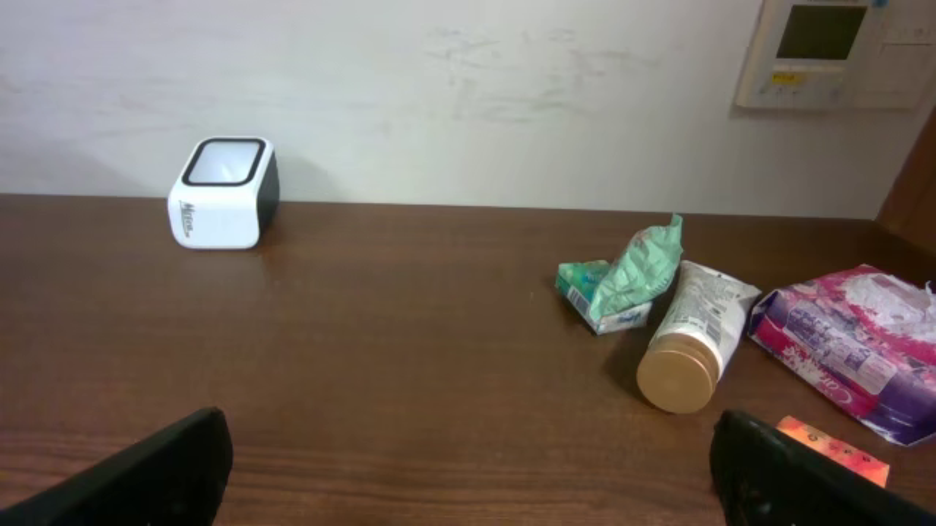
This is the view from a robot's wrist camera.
Query: Figure out whether the tan cap at (677,371) lies left or right of the hand.
Result: My answer: right.
Query: How far forward, along the gripper's axis, is the green packet at (609,290) from the tips of the jaws?
Result: Roughly 0.262 metres.
Query: gripper pushed 0.1 metres where it points... still short of the tan cap at (677,371)?
Result: yes
